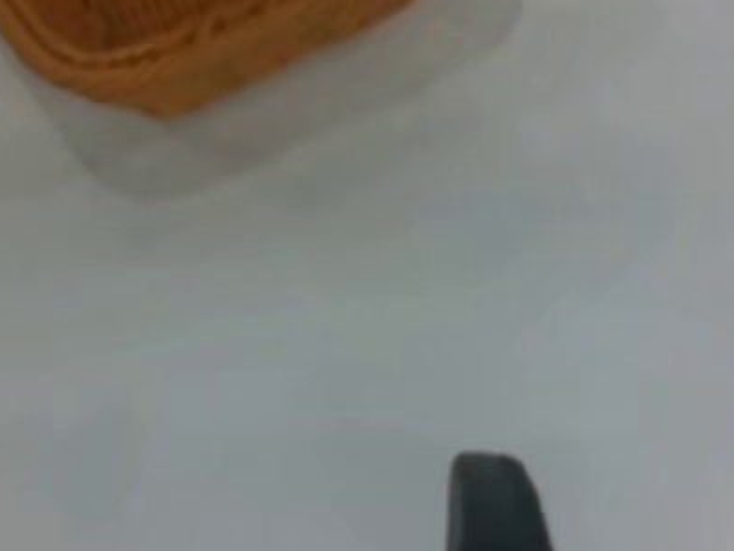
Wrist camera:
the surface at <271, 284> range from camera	43.0 centimetres
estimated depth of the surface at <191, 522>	39.9 centimetres
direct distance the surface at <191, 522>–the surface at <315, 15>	18.4 centimetres
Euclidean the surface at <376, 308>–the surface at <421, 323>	1.8 centimetres
